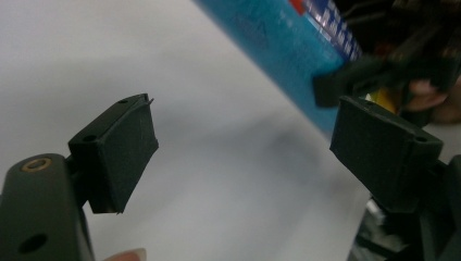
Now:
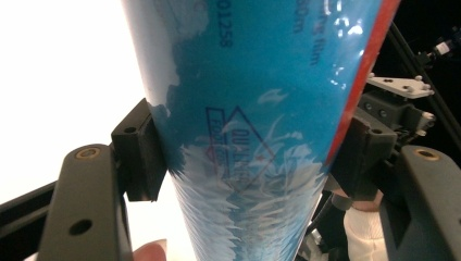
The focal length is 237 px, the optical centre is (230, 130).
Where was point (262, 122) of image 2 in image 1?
moved
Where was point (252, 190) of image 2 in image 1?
moved
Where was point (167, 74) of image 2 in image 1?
moved
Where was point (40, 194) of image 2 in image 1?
on the gripper
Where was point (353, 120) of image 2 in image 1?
moved
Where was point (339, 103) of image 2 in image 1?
moved
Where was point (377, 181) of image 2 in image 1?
on the gripper
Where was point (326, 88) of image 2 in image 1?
moved
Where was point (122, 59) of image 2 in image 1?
out of view
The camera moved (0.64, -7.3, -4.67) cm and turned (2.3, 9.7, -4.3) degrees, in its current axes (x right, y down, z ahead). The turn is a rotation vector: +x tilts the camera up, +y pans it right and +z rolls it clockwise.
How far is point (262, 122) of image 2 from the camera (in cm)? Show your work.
In image 1: it moved, so can't triangulate
Depth by eye ≈ 5.9 cm
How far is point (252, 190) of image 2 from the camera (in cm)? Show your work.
In image 1: it moved, so can't triangulate
Depth by eye ≈ 7.5 cm
